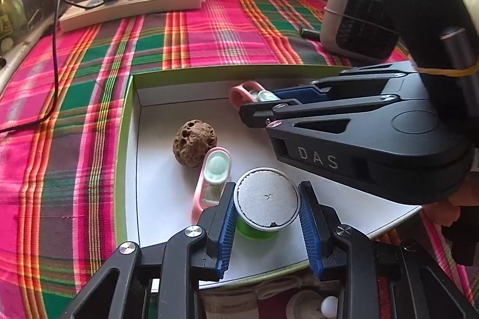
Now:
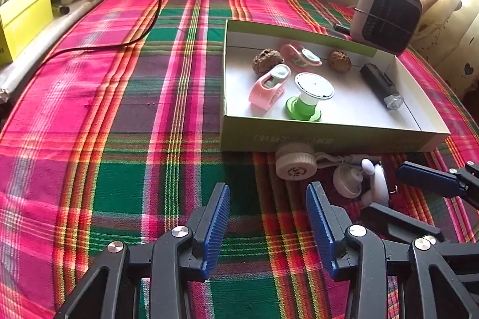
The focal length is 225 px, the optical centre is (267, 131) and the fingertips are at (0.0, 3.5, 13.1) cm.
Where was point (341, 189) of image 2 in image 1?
out of view
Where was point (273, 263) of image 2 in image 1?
out of view
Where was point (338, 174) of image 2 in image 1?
[291, 308]
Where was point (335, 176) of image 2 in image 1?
[288, 310]
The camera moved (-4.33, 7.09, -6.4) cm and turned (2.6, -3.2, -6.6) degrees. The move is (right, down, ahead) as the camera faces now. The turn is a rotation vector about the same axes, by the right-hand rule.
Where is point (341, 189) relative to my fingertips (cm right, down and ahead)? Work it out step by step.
Match in image 1: out of view, so can't triangulate
Depth by eye ≈ 14.3 cm
Right of the camera ≈ 5.1 cm
Down from the camera ≈ 4.0 cm
From the fingertips = (right, down, depth) - fingertips = (5.1, 4.0, 14.3) - (0.0, 3.5, 13.1) = (5.1, 0.5, 1.2) cm
Would the fingertips close on that exact spot? no
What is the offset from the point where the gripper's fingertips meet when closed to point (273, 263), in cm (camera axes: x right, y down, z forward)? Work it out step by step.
Match in image 1: out of view, so can't triangulate
Depth by eye ≈ 11.5 cm
Right of the camera ≈ 0.4 cm
Down from the camera ≈ 7.8 cm
From the fingertips = (right, down, depth) - fingertips = (0.4, 7.8, 11.5) - (0.0, 3.5, 13.1) = (0.4, 4.3, -1.6) cm
Would the fingertips close on that exact spot? no
